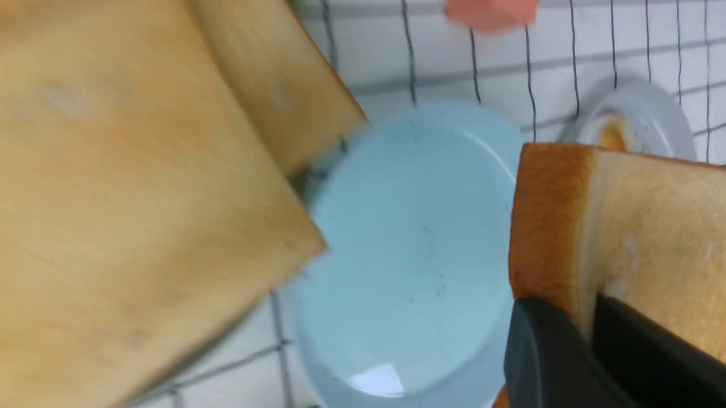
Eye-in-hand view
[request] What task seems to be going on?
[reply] Moving a slice of bread.
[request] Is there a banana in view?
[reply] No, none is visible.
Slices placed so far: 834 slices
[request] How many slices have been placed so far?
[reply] So far, 834 slices have been placed.
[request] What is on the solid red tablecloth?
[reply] The cloth is actually white with dark grid lines.
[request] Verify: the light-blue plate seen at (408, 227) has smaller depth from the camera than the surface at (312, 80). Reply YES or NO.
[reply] NO
